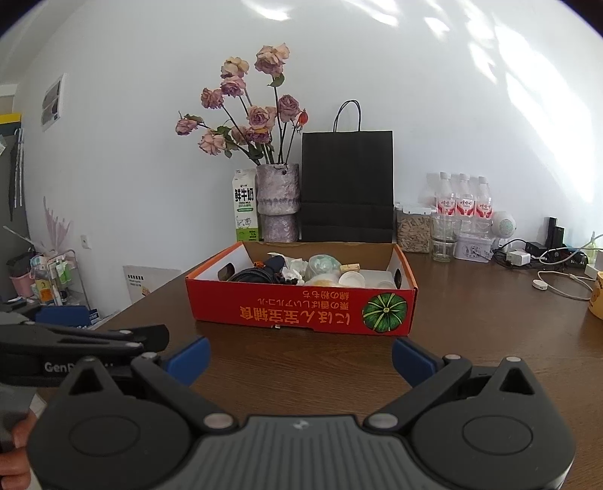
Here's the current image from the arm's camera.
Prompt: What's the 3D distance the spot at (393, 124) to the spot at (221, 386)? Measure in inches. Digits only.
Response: 31.3

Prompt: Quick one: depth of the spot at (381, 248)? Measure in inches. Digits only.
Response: 21.3

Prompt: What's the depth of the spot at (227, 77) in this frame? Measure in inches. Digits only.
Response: 21.9

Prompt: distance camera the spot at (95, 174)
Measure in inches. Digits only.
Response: 43.6

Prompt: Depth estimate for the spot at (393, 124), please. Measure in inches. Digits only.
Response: 28.2

